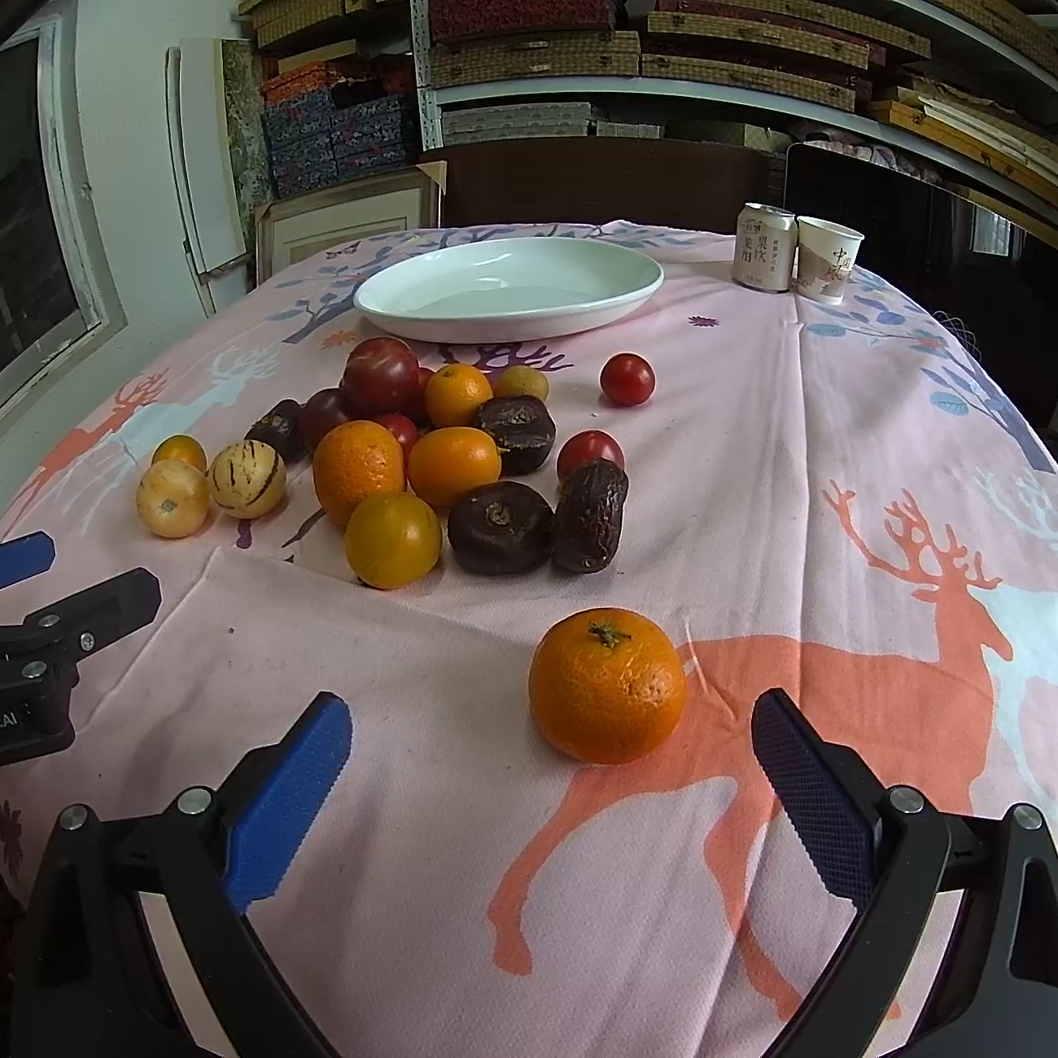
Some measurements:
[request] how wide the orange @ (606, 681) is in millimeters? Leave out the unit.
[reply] 43
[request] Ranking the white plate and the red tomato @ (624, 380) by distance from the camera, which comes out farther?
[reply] white plate
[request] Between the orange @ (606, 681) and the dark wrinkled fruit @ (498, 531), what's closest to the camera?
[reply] orange
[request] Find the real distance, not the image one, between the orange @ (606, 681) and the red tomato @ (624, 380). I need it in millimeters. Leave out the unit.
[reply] 188
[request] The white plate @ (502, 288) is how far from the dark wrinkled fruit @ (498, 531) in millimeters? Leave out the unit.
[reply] 328
